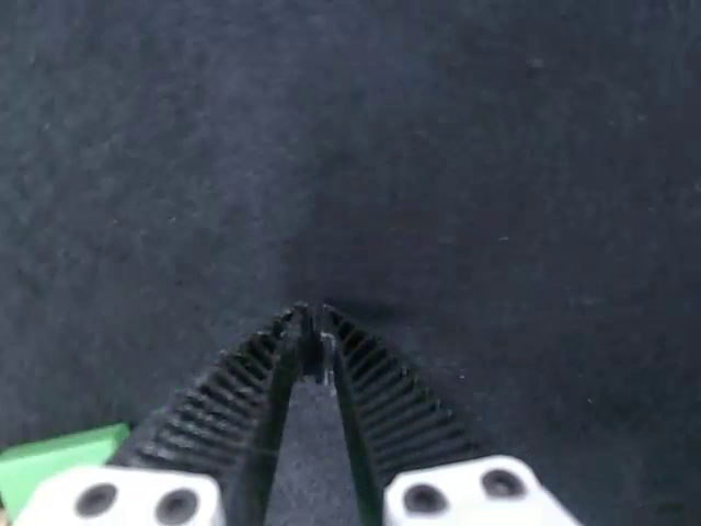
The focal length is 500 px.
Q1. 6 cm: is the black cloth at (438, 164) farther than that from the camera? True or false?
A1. True.

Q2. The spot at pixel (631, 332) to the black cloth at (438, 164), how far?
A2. 6.8 cm.

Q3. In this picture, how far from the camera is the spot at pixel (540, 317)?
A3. 13.3 cm.

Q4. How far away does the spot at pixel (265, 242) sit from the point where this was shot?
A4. 13.2 cm.

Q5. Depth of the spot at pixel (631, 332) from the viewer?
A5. 13.3 cm.

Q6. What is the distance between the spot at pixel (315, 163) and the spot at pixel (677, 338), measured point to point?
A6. 10.6 cm.

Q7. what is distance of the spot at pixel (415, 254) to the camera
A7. 13.1 cm.

